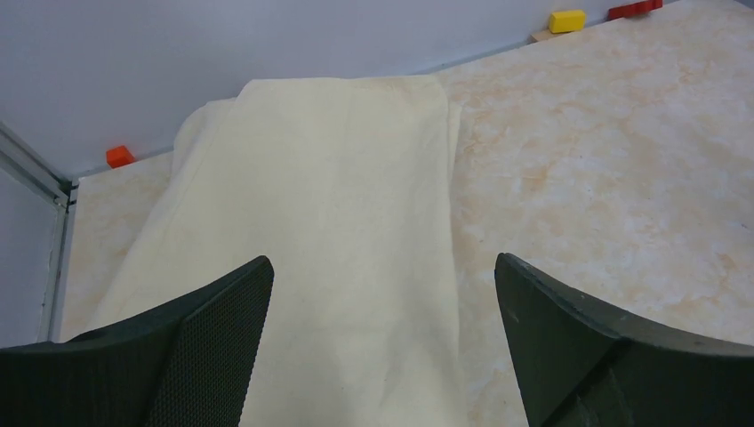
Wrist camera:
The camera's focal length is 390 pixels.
Input: Estimate the camera's range to the cloth seen at 307,186.
Output: 40.5 cm
Input: Left or right: which way must the jaws travel to line up with the cloth seen at 307,186?
Output: left
